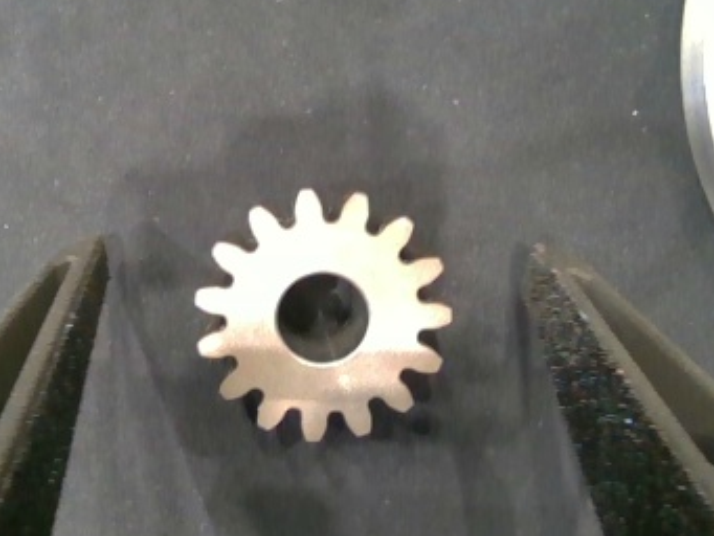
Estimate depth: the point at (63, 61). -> 4.8in
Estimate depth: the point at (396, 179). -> 5.3in
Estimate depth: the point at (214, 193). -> 5.1in
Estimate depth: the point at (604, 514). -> 3.9in
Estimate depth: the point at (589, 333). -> 4.0in
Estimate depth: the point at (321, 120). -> 5.1in
